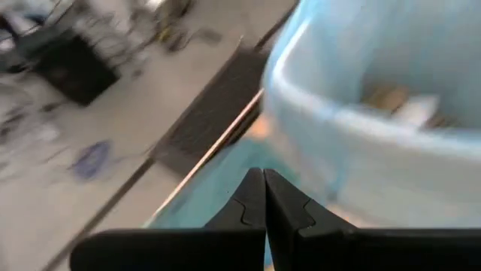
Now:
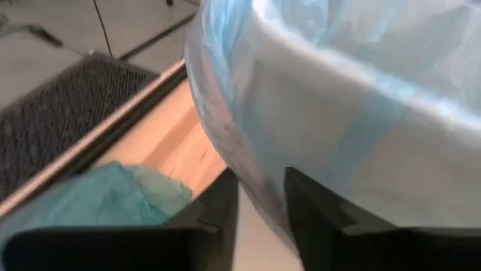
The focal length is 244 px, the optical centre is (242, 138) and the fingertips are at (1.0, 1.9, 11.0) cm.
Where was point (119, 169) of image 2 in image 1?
[252, 144]
